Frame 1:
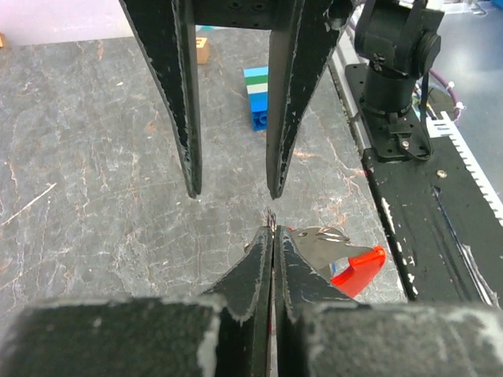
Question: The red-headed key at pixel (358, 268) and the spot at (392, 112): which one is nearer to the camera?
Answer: red-headed key at pixel (358, 268)

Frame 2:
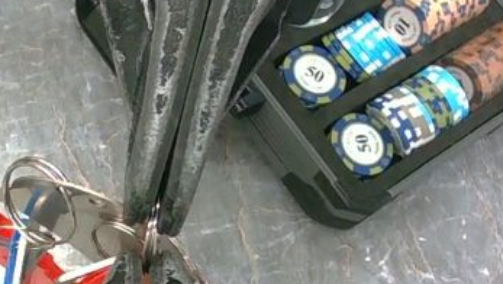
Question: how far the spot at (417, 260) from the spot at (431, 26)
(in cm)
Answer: 15.1

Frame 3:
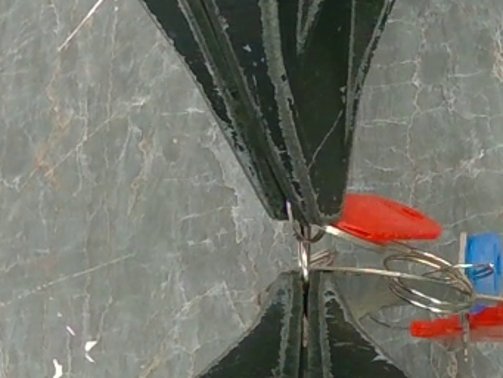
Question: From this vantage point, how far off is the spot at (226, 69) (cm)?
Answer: 11.1

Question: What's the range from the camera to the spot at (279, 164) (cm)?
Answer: 12.0

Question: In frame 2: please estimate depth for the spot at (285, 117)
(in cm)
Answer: 37.4

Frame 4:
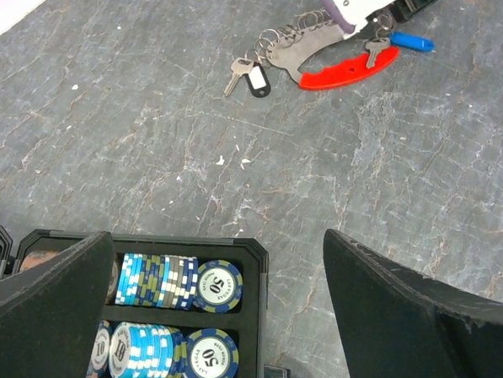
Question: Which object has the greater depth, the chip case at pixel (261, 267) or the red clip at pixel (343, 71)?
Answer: red clip

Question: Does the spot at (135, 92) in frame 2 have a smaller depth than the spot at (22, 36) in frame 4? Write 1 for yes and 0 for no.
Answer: 1

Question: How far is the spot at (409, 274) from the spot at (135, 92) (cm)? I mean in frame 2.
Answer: 31.4

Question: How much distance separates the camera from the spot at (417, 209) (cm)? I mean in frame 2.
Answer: 44.4

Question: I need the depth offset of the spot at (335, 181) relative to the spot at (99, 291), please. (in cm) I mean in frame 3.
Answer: -23.5

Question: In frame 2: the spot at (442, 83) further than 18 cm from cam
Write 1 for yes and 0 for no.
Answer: 1

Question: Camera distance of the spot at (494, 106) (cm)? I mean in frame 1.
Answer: 45.0

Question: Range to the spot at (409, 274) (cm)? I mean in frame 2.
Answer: 41.9

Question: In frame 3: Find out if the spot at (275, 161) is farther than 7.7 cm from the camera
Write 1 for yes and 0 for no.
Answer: 1

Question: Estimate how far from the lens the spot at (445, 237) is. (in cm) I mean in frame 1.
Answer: 33.5

